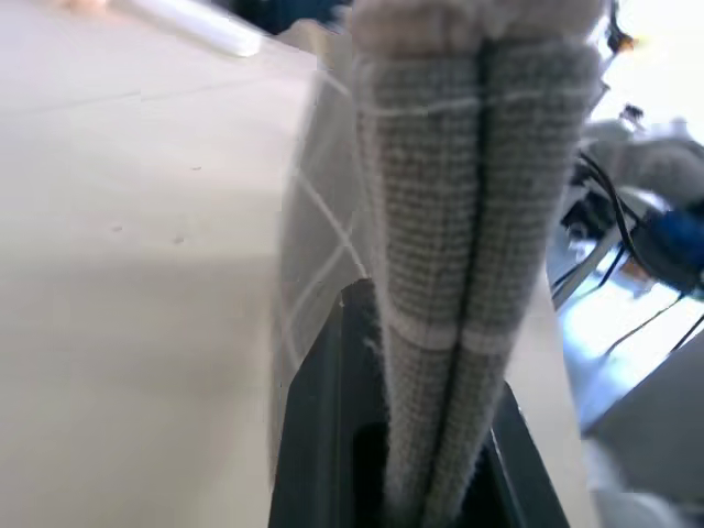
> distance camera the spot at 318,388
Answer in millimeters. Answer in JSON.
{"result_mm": 63}
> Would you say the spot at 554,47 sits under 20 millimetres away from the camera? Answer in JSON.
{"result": false}
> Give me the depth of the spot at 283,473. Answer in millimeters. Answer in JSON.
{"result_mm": 57}
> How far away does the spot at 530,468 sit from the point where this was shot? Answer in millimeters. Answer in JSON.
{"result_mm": 59}
